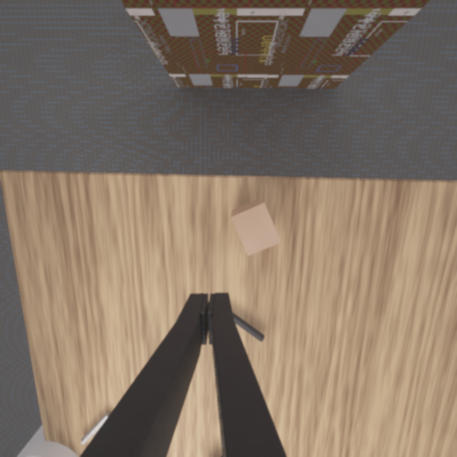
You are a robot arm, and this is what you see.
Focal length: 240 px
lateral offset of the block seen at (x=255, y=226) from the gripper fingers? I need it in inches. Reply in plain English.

The off-center distance of the block seen at (x=255, y=226) from the gripper centerline is 1.2 in to the right.

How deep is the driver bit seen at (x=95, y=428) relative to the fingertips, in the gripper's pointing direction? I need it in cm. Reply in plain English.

The approach-axis offset between the TCP and the driver bit seen at (x=95, y=428) is 13.8 cm.

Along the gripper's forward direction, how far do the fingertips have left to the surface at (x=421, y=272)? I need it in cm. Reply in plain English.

Depth-wise, along the approach, the surface at (x=421, y=272) lies in front of the fingers by 12.4 cm.

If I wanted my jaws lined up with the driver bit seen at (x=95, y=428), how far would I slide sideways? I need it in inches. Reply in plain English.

With respect to the gripper tips, the lateral displacement of the driver bit seen at (x=95, y=428) is 6.1 in to the left.

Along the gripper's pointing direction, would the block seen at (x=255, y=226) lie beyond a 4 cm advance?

yep

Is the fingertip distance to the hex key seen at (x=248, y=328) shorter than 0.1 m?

nope

